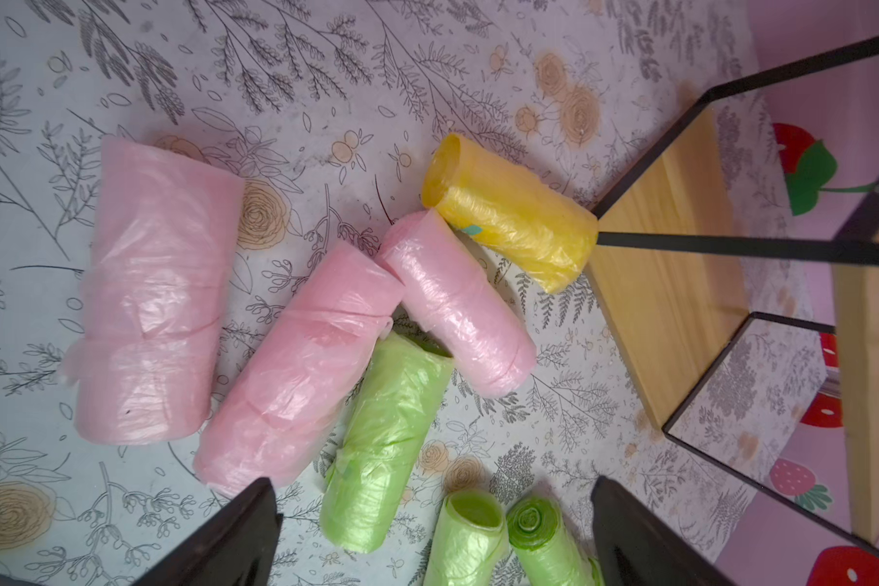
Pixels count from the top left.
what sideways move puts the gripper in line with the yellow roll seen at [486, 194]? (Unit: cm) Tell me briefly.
Roughly 2.9 cm to the right.

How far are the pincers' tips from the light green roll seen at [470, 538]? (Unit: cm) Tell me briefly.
That's about 21.2 cm.

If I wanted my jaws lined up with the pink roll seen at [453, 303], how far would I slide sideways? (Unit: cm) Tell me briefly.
Roughly 0.8 cm to the right.

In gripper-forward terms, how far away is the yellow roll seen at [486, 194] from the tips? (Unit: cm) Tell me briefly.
The yellow roll seen at [486, 194] is 15.4 cm ahead.

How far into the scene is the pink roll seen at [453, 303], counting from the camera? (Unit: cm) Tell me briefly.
About 21.4 cm.

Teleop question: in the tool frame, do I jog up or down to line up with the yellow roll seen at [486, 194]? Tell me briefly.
The gripper should go up.

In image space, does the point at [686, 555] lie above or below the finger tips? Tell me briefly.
In the image, the point at [686, 555] is below the finger tips.

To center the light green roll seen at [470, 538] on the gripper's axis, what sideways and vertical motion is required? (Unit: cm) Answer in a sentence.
Move the gripper 2.4 cm to the right and 18.9 cm down.

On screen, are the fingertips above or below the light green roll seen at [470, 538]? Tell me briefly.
The fingertips appear above the light green roll seen at [470, 538] in the photo.

